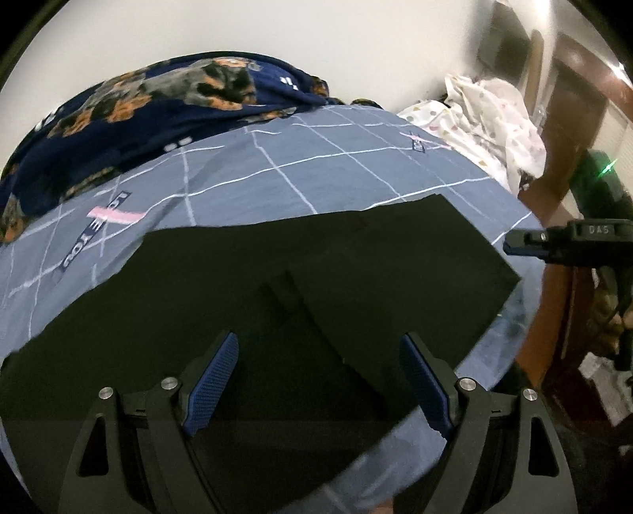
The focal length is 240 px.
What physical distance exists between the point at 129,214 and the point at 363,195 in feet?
0.97

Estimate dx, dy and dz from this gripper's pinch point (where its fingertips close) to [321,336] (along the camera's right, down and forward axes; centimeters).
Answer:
(0.3, 1.3, 3.2)

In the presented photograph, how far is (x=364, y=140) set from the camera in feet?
1.34

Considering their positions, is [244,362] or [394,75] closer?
[244,362]

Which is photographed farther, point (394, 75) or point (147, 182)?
point (394, 75)

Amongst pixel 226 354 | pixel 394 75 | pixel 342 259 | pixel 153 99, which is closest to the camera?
pixel 226 354

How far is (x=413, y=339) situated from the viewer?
0.10 meters

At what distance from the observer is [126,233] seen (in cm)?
20.7

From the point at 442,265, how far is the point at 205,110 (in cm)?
41.9

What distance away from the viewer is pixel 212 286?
0.553 feet

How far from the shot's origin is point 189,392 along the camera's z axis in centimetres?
6.4

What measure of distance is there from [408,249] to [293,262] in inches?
4.50

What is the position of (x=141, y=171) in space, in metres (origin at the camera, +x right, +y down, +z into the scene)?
(-0.272, -0.148, 0.281)

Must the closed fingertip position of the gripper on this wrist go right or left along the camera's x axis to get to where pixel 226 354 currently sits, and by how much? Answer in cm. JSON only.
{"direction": "left", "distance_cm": 4.0}

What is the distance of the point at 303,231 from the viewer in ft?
0.73

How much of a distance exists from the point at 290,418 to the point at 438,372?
91 mm

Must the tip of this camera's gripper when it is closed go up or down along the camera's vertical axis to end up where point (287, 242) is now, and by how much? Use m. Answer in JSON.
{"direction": "up", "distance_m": 0.057}

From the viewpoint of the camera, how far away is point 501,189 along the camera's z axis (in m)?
0.41

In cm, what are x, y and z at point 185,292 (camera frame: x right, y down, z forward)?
(-9.6, 1.8, 15.9)

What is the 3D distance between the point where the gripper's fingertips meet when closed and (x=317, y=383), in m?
0.04

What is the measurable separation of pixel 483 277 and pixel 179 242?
30.1 cm

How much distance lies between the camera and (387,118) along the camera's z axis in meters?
0.55

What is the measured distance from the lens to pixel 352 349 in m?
0.16

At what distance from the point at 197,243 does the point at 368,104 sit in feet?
2.32

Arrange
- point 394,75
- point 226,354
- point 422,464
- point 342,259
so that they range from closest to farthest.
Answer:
point 226,354 → point 422,464 → point 342,259 → point 394,75

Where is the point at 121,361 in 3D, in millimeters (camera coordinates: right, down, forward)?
(-132, 63, 115)

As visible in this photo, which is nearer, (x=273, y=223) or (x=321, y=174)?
(x=273, y=223)
